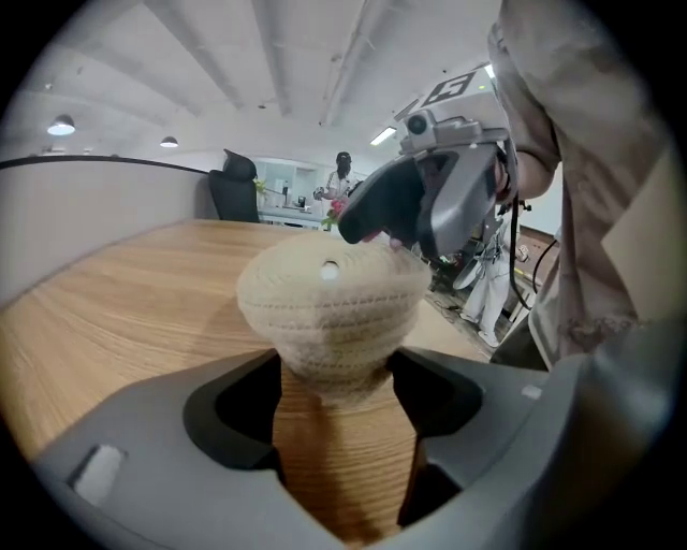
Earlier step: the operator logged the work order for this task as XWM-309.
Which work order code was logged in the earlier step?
The work order code logged was XWM-309.
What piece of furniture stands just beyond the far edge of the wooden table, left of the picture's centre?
A black office chair
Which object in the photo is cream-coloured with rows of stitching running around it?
It is a soft, woven-looking item, like a fabric hat or basket.
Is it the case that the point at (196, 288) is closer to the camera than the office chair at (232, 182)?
yes
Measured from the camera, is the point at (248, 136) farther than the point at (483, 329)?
yes
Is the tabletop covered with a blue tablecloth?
No, the tabletop is bare wood.
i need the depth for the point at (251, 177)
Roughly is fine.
1.0 meters
